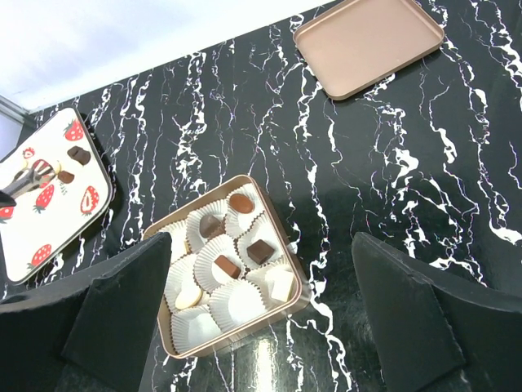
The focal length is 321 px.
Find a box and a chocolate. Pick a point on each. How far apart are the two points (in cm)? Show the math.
Box: at (244, 331), depth ~ 37.6 cm
Chocolate: at (260, 251), depth ~ 42.4 cm
Gap across the image ~ 9.0 cm
Depth gap = 42.4 - 37.6 = 4.8 cm
Distance = sqrt(gap across the image**2 + depth gap**2) = sqrt(9.0**2 + 4.8**2) = 10.2 cm
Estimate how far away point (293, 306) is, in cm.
36.4
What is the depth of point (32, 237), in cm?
62.1
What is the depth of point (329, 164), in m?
0.46
